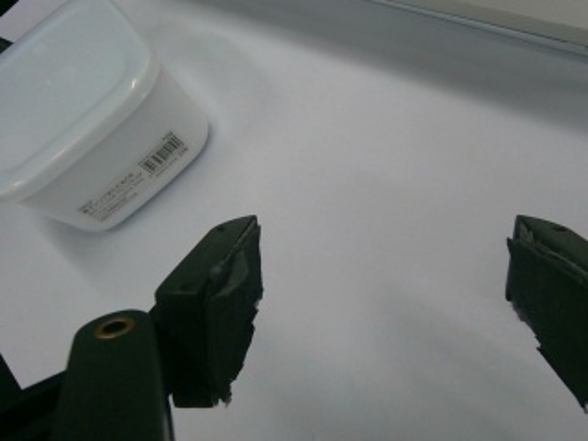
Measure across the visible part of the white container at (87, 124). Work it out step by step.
Actual size ≈ 12.6 cm
Edges: (9, 50), (137, 206)
Apparent size = √((137 − 9)² + (206 − 50)²) = 202 px
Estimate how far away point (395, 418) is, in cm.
16.0
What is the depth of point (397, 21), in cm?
24.8
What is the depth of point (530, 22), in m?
0.203
